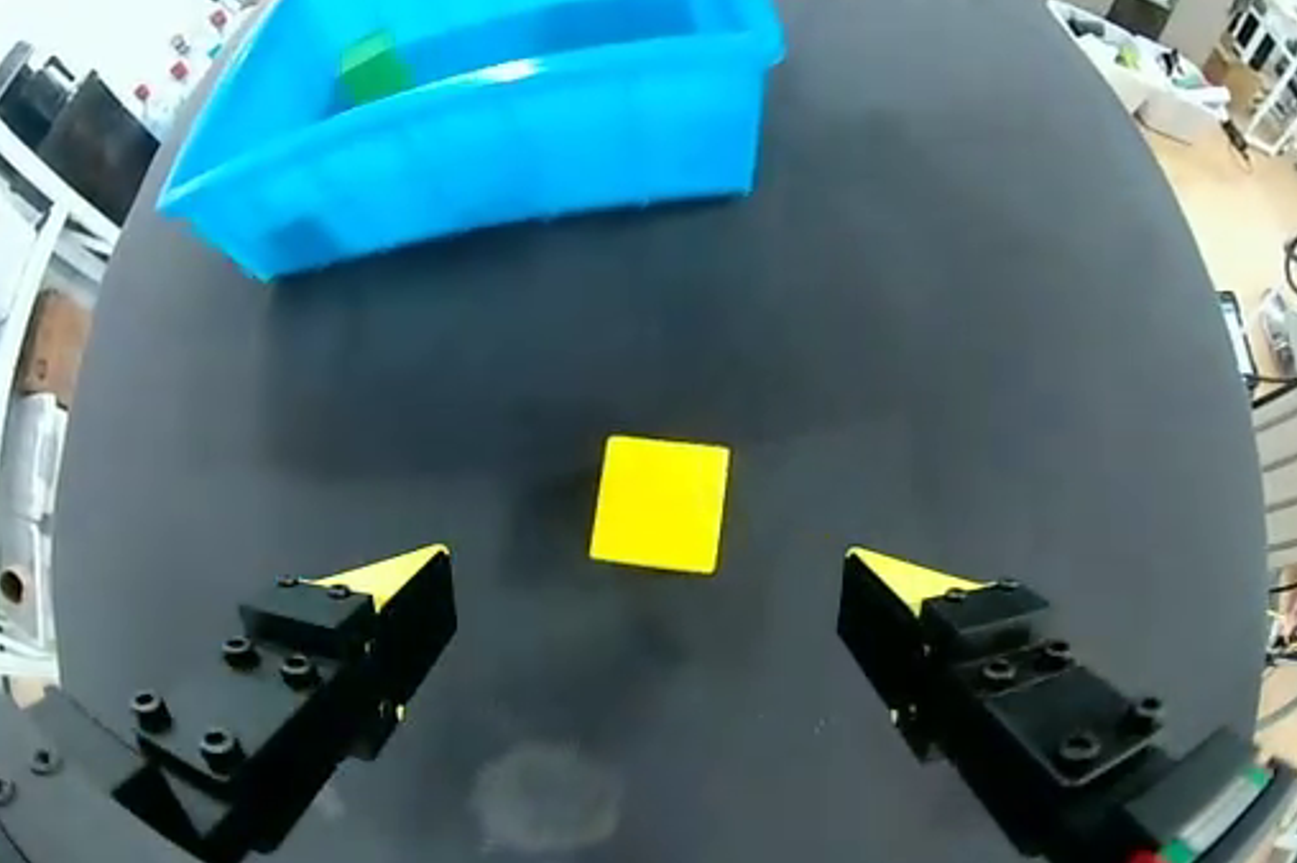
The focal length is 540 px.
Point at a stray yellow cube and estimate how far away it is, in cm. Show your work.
Location: (662, 488)
Opposite edges: (651, 569), (667, 442)
Apparent span = √((667 - 651)² + (569 - 442)²) = 128 px
True span ≈ 3.0 cm
Depth = focal length × true span / apparent span = 540 × 3.0 / 128 = 12.7 cm
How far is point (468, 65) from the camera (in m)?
0.238
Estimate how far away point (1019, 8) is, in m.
0.235
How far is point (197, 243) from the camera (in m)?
0.224
